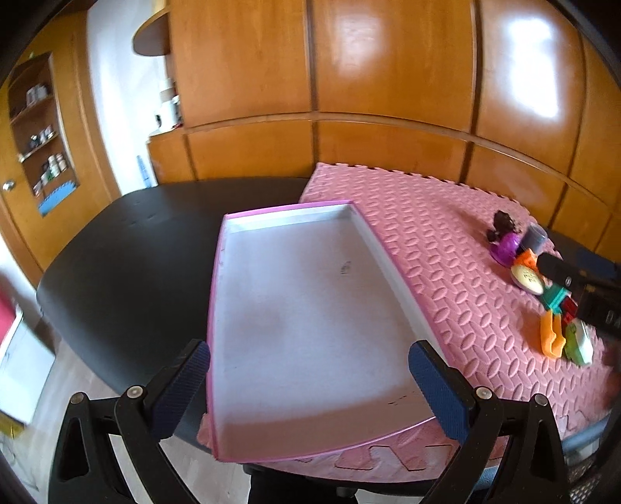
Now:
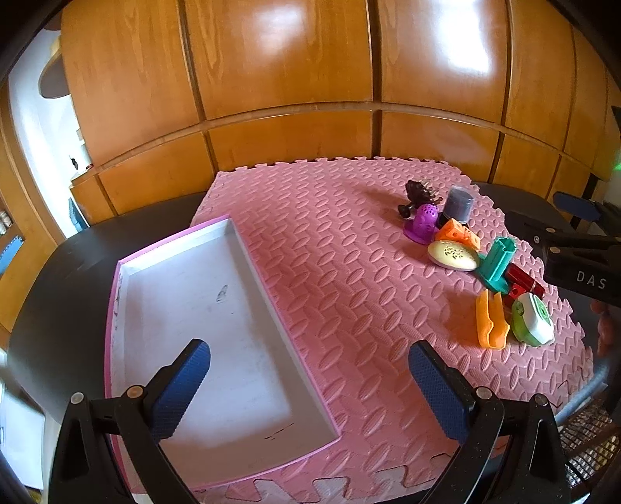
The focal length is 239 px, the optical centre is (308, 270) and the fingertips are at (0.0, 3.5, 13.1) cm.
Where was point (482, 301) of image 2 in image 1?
[546, 318]
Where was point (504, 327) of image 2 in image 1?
[562, 340]
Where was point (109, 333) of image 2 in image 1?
[215, 280]
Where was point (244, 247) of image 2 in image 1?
[370, 231]
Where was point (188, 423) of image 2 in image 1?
[308, 384]
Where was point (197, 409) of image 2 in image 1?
[320, 371]
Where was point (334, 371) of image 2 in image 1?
[447, 351]
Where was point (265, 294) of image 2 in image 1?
[397, 275]
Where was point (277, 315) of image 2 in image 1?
[411, 294]
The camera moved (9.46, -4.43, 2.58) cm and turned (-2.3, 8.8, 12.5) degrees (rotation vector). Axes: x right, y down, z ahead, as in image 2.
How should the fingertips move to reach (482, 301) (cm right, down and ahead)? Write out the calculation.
Same point in image 1: (546, 318)
Lens distortion: too large to triangulate
Depth by eye: about 20.2 cm
Right of the camera: about 18.4 cm
Down from the camera: about 3.2 cm
Offset = (right, down, depth) - fingertips = (18.4, 3.2, 20.2) - (0.0, 3.5, 13.1) = (18.4, -0.3, 7.1) cm
If I closed now, would that point be between the fingertips? no
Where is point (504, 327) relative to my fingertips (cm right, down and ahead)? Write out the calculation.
Same point in image 1: (562, 340)
Lens distortion: too large to triangulate
Depth by eye: about 17.1 cm
Right of the camera: about 19.3 cm
Down from the camera: about 5.6 cm
Offset = (right, down, depth) - fingertips = (19.3, 5.6, 17.1) - (0.0, 3.5, 13.1) = (19.3, 2.1, 4.0) cm
If I closed now, would that point be between the fingertips? no
